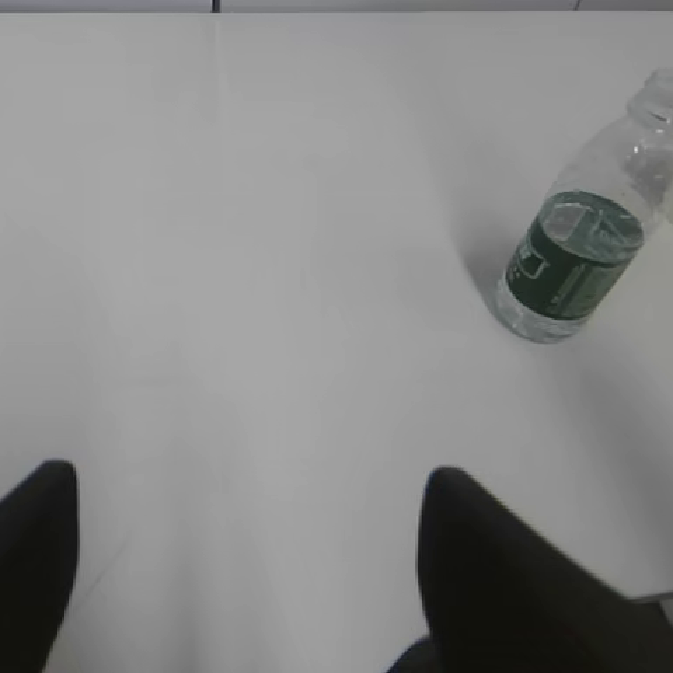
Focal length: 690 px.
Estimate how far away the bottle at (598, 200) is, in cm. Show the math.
Actual size ≈ 5.6 cm
Edge pixels: (562, 173), (647, 236)
Size in pixels = sqrt((647 - 562)^2 + (236 - 173)^2) = 106 px
Depth = focal length * actual size / size in pixels = 690 * 5.6 / 106 = 36.5 cm
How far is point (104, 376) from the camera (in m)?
0.399
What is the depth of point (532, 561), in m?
0.089
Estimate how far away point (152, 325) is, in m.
0.425
